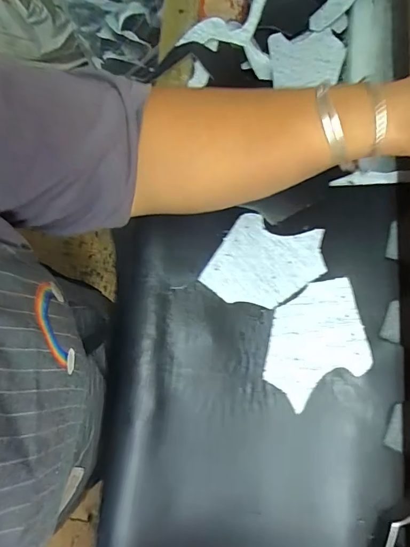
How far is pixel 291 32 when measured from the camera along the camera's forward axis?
0.541m

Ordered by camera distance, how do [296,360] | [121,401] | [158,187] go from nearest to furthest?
[158,187] → [121,401] → [296,360]

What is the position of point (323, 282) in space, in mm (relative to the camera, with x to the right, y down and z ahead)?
(128, 10, 450)

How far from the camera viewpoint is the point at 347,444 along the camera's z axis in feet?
1.355

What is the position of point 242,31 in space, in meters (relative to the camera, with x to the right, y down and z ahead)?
(0.044, -0.281, 0.484)

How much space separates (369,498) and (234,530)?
135mm

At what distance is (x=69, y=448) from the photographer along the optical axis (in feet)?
0.937

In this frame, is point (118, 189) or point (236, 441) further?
point (236, 441)

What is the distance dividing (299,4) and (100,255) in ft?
3.234

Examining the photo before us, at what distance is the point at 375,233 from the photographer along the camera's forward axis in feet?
1.523

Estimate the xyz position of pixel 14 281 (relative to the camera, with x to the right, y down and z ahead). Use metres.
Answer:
(-0.114, 0.005, 0.249)

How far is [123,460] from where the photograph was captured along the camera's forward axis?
0.391 m

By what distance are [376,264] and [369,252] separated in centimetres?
1.4

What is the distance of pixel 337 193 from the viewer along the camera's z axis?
0.480 meters

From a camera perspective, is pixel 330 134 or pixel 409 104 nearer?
pixel 409 104

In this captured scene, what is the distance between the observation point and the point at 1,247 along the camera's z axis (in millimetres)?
249

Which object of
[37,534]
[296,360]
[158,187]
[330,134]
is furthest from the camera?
[296,360]

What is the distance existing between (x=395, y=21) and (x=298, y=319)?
0.408 m

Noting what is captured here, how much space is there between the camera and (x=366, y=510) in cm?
40.0

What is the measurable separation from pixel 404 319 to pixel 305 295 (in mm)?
105

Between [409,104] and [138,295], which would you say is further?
[138,295]

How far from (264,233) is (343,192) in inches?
4.20

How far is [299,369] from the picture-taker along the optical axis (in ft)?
1.410
